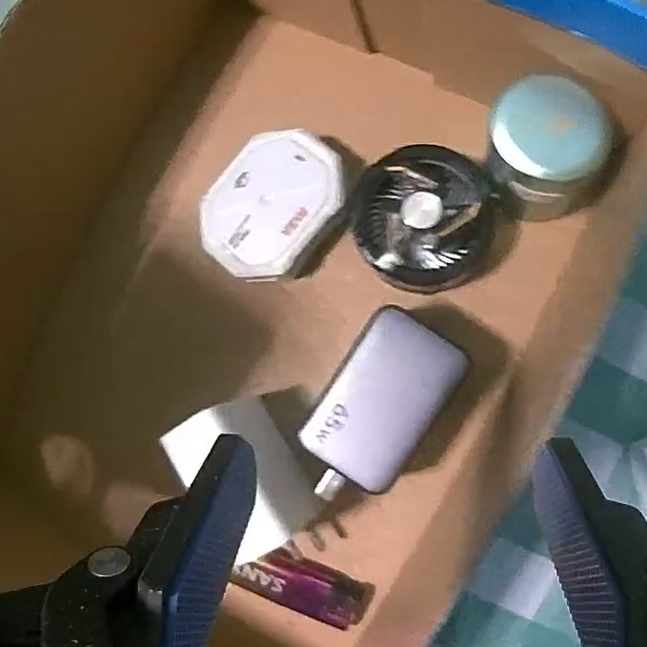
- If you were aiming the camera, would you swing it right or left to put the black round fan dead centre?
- right
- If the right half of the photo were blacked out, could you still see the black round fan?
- no
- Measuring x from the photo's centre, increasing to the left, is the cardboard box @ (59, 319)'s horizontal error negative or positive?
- positive
